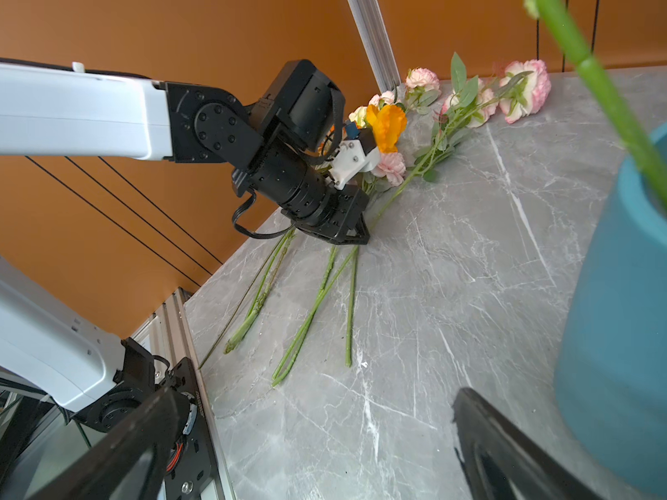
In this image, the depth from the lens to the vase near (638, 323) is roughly 10.7 cm.
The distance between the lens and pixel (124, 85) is 19.1 cm.
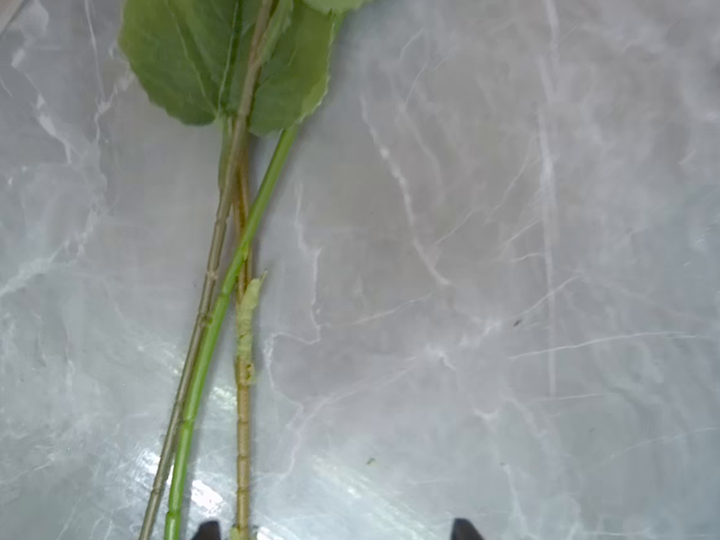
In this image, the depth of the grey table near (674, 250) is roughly 20.8 cm.
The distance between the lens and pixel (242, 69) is 16.0 cm.
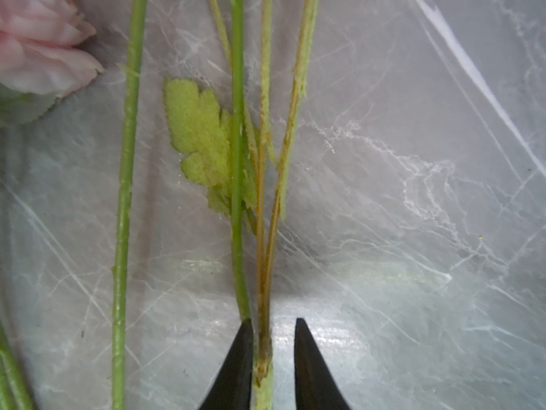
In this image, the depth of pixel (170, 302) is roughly 12.1 cm.
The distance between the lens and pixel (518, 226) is 11.6 cm.
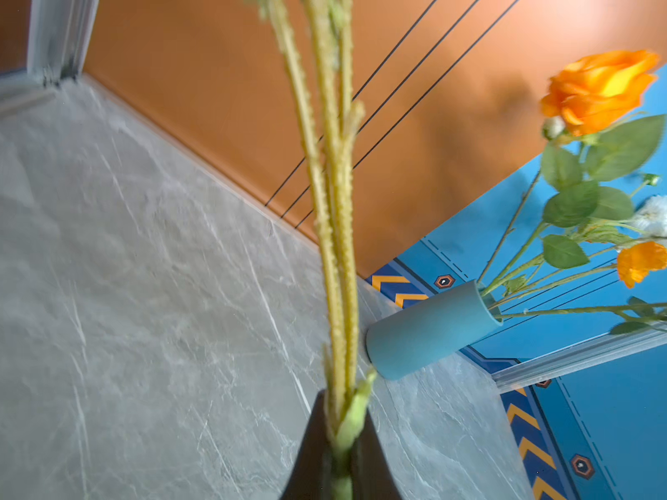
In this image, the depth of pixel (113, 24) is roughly 38.0 cm.
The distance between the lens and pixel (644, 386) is 64.7 cm.
